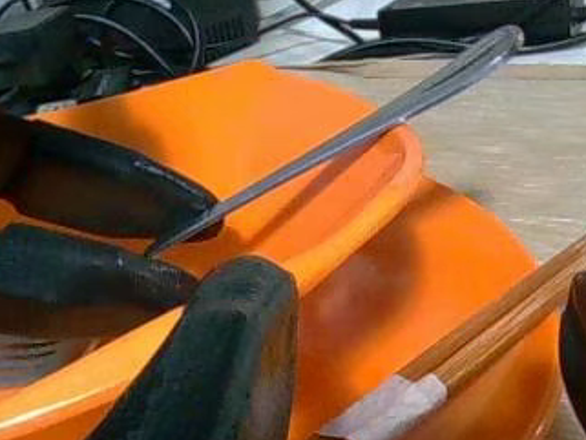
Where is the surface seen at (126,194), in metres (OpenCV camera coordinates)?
(-0.048, -0.007, 0.222)

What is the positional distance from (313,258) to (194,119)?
0.462 feet

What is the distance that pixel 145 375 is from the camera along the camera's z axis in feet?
0.237

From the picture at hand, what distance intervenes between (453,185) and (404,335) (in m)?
0.117

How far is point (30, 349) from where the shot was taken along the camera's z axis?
0.730 ft

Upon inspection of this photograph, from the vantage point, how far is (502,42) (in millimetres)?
186

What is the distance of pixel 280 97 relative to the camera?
241 millimetres

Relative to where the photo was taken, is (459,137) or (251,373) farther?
(459,137)

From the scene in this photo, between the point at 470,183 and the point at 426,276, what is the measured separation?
0.096 meters

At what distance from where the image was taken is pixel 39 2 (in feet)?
1.915

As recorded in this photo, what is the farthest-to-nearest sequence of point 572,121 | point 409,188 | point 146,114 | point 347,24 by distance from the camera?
point 347,24
point 572,121
point 146,114
point 409,188

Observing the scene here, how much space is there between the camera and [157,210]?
224 mm

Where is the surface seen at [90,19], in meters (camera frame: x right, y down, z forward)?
(-0.131, -0.131, 0.498)

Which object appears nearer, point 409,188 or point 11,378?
point 409,188

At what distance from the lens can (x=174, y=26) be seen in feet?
1.793

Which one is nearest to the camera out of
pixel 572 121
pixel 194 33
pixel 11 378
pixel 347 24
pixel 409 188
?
pixel 409 188

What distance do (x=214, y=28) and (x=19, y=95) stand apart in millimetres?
182

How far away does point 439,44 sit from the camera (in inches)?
18.32

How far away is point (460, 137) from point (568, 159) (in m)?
0.060

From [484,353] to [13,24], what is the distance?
39.1 centimetres

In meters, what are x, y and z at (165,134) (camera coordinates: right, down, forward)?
(-0.044, -0.030, 0.265)

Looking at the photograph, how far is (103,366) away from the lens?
113mm

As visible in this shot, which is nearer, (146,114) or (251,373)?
(251,373)
